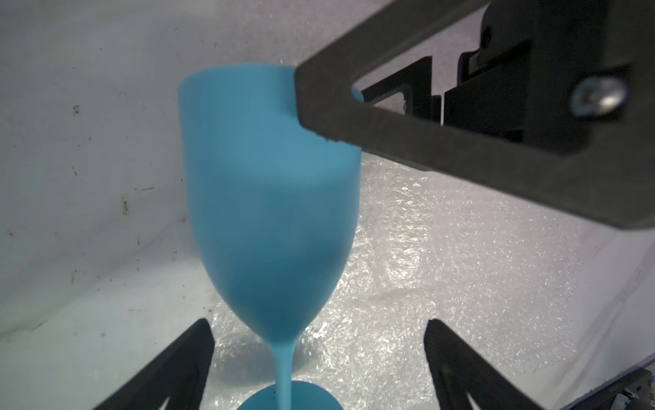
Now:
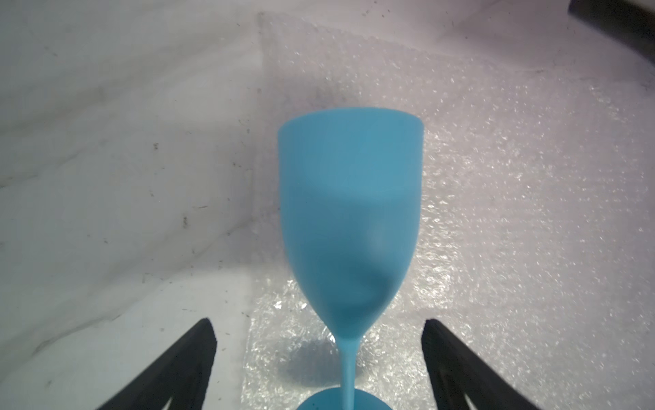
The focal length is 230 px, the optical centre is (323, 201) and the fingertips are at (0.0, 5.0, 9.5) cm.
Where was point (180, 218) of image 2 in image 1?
[119, 203]
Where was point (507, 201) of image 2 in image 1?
[473, 183]
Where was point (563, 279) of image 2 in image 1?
[512, 255]
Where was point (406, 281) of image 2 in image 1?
[376, 264]
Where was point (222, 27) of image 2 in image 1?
out of view
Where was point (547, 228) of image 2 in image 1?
[504, 209]
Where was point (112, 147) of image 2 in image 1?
[23, 109]
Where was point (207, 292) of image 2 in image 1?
[160, 288]
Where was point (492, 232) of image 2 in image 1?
[458, 213]
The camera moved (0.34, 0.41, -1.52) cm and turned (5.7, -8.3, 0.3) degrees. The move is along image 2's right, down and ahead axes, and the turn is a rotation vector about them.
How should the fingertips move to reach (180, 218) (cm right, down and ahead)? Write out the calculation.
In image 1: (119, 203)
Lens distortion: small
With the camera's turn undone = (119, 203) rotated by (-5.7, 8.3, -0.3) degrees = (171, 225)
Disparity in x = 171 - 180 = -9 px, too small to triangulate
Estimated depth ~ 15.9 cm
Right of the camera = (x - centre x) * depth / focal length = (180 - 323) * 15.9 / 230 = -9.9 cm
Down from the camera = (y - centre y) * depth / focal length = (218 - 201) * 15.9 / 230 = 1.2 cm
Offset = (right, down, depth) - fingertips = (-9.9, 1.2, 15.9) - (0.0, 5.0, 9.5) = (-9.9, -3.8, 6.4) cm
Between the fingers? no
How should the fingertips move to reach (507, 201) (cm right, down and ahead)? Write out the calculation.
In image 1: (473, 183)
Lens distortion: small
With the camera's turn undone = (473, 183) rotated by (-5.7, 8.3, -0.3) degrees = (525, 204)
Disparity in x = 525 - 507 = 18 px
Pixels from centre = 525 - 323 = 202 px
Depth = (focal length * move right - pixels from centre * move ahead) / disparity = (230 * 0.34 - 202 * (-1.52)) / 18 = (78.2 - (-307.04)) / 18 = 385.24 / 18 = 21.4 cm
Right of the camera = (x - centre x) * depth / focal length = (507 - 323) * 21.4 / 230 = 17.1 cm
Down from the camera = (y - centre y) * depth / focal length = (201 - 201) * 21.4 / 230 = 0.0 cm
Offset = (right, down, depth) - fingertips = (17.1, 0.0, 21.4) - (0.0, 5.0, 9.5) = (17.1, -5.0, 11.9) cm
Between the fingers? no
